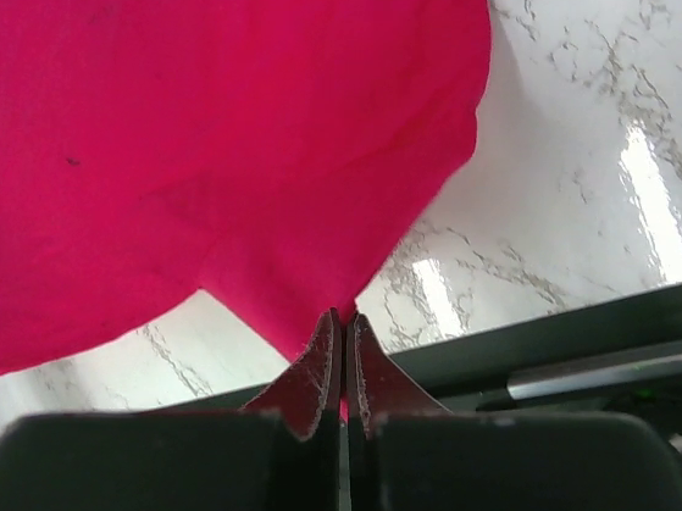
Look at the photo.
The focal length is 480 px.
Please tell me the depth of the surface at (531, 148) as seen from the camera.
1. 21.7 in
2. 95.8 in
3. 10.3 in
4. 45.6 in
3.
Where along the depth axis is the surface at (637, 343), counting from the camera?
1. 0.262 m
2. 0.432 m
1.
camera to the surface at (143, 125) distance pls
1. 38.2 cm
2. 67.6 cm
1.
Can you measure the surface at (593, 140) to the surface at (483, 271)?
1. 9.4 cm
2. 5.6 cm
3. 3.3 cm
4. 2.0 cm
1.
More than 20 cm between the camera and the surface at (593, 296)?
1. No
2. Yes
2.
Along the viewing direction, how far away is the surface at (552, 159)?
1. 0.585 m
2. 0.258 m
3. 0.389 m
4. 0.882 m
2.
